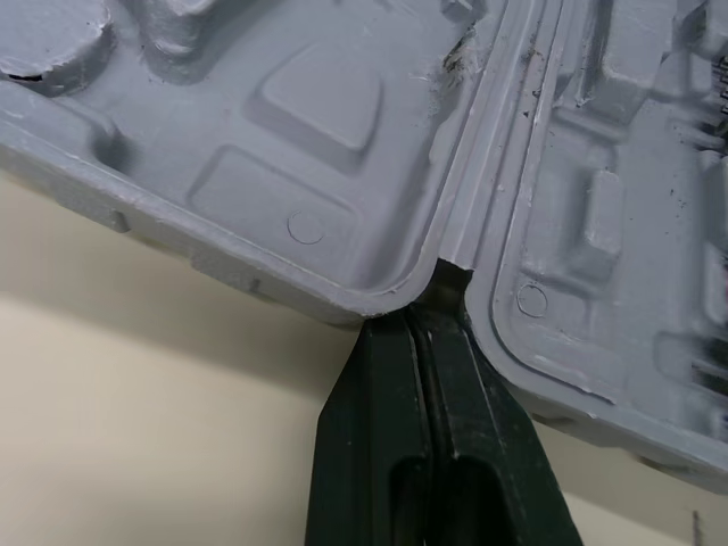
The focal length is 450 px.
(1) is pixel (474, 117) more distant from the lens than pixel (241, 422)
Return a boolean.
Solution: True
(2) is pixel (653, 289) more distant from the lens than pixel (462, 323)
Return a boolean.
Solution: True
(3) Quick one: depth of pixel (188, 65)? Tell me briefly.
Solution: Roughly 101 millimeters.
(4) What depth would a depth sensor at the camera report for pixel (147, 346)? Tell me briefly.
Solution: Roughly 88 millimeters from the viewpoint.
